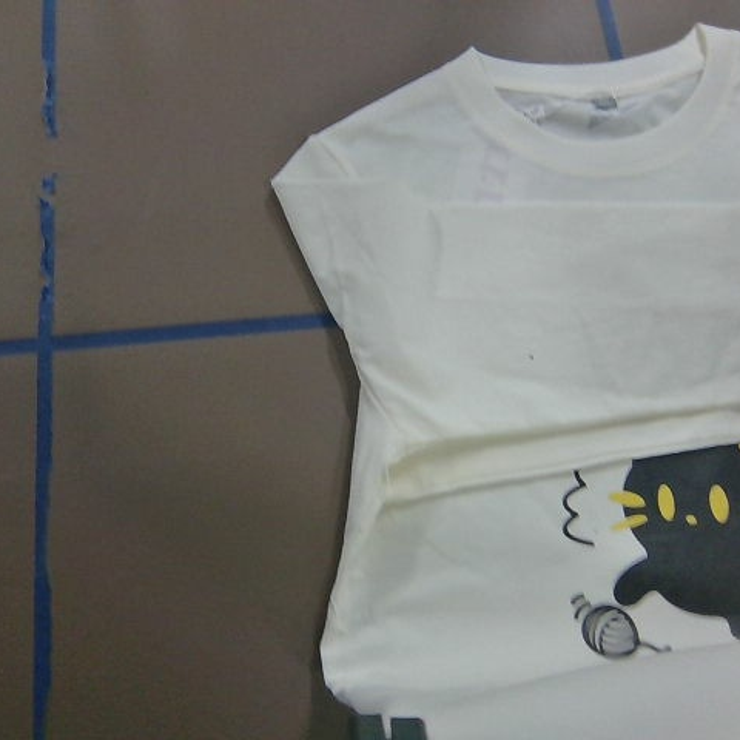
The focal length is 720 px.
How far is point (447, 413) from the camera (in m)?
0.428
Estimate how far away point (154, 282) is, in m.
0.460
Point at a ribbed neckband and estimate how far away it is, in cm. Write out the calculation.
Pixel: (708, 50)
Edge pixels: (475, 119), (728, 93)
Apparent size = √((728 - 475)² + (119 - 93)²) = 254 px
Physical size ≈ 17.9 cm
Depth = focal length · physical size / apparent size = 720 · 17.9 / 254 = 50.7 cm
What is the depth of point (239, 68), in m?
0.502
